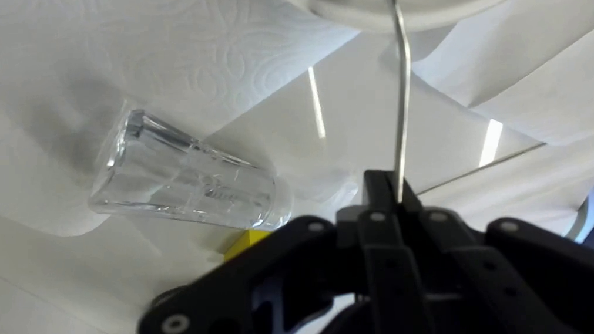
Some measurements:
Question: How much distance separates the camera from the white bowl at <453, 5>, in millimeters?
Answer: About 153 millimeters from the camera.

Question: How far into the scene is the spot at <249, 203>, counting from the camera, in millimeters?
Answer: Around 304 millimeters.

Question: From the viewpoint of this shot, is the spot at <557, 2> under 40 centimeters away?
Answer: yes

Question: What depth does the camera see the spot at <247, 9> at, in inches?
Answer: About 7.7 inches.

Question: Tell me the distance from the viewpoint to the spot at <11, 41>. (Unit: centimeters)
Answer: The camera is 21.4 centimeters from the spot at <11, 41>.

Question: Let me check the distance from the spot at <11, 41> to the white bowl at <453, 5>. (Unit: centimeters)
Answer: It comes to 20.7 centimeters.

